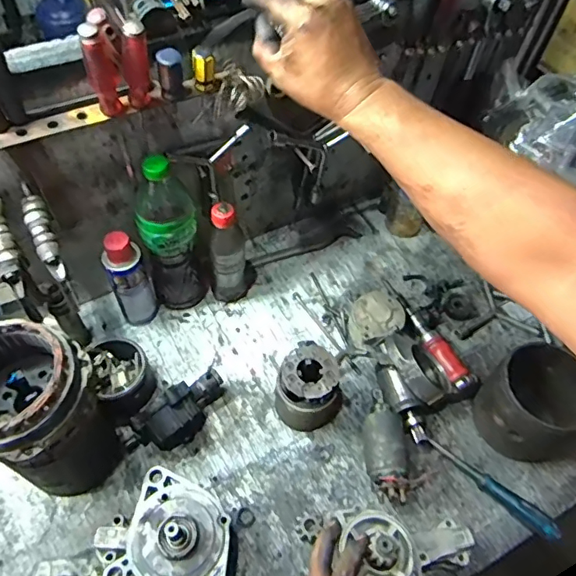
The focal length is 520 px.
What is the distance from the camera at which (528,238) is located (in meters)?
0.399

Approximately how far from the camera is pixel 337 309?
0.817m

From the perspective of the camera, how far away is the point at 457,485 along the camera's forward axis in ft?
2.220

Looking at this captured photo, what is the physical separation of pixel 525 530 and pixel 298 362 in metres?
0.350

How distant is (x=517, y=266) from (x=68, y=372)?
16.40 inches

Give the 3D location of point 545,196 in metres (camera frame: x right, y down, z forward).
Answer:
(0.194, -0.069, 0.391)

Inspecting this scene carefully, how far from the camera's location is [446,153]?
16.90 inches

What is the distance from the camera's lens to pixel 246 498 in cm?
65.6

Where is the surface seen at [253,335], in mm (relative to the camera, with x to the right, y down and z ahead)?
(-52, 72, 790)

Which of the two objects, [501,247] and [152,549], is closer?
[501,247]

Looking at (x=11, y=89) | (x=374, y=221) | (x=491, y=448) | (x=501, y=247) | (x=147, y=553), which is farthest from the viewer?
(x=374, y=221)

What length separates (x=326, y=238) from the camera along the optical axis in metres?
0.906

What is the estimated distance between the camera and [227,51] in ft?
1.914

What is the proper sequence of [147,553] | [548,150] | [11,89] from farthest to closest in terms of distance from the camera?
[548,150] → [147,553] → [11,89]

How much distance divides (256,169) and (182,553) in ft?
1.674

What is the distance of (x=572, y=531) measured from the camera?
142.6cm

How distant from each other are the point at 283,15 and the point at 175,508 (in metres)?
0.509

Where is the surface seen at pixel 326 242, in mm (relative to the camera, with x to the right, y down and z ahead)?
(68, -79, 903)

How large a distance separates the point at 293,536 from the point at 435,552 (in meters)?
0.165

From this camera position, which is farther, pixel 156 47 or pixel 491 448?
pixel 491 448

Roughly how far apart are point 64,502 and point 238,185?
48.4 cm

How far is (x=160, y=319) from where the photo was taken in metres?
0.796

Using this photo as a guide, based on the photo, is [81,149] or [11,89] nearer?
[11,89]
